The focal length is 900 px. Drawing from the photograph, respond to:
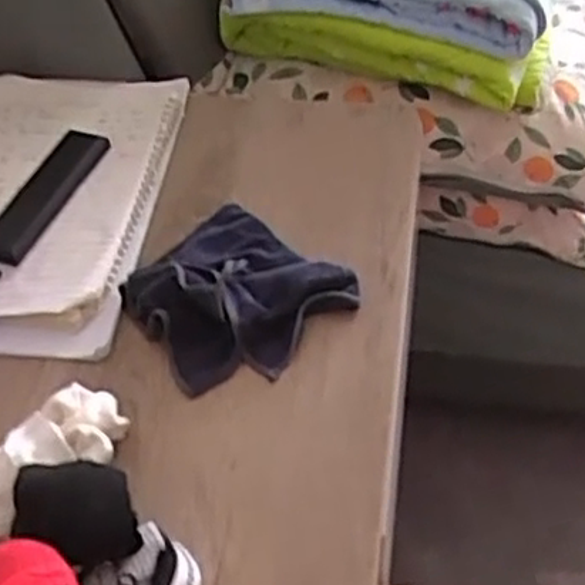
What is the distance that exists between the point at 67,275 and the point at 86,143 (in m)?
0.132

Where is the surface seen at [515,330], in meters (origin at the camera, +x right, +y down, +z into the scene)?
(0.262, 0.044, 1.052)

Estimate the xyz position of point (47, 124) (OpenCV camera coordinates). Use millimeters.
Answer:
(-208, -143, 762)

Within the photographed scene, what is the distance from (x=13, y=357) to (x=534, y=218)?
51.5 cm

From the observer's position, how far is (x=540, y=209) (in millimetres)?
890

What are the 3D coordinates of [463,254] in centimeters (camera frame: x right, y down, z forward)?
(18.4, -4.1, 95.8)

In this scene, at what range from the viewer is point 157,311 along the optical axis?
632mm

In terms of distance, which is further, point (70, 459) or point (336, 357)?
point (336, 357)

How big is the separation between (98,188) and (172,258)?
10.1 centimetres

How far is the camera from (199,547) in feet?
1.844

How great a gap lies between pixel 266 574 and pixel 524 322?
1.879 ft

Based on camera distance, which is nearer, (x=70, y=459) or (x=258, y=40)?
(x=70, y=459)

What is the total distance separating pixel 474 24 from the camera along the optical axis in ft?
2.496

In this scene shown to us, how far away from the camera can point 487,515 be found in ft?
4.172

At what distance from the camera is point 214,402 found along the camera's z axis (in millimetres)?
620

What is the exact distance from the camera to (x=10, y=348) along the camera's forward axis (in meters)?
0.656

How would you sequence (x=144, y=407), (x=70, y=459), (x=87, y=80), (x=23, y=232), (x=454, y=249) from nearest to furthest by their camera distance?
(x=70, y=459)
(x=144, y=407)
(x=23, y=232)
(x=87, y=80)
(x=454, y=249)

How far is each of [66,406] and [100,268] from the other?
0.129 meters

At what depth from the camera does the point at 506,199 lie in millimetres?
878

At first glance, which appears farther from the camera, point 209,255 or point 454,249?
point 454,249

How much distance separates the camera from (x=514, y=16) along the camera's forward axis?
74.4 centimetres

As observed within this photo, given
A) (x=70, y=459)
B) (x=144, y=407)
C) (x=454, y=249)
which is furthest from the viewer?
(x=454, y=249)

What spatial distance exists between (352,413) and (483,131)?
0.343m
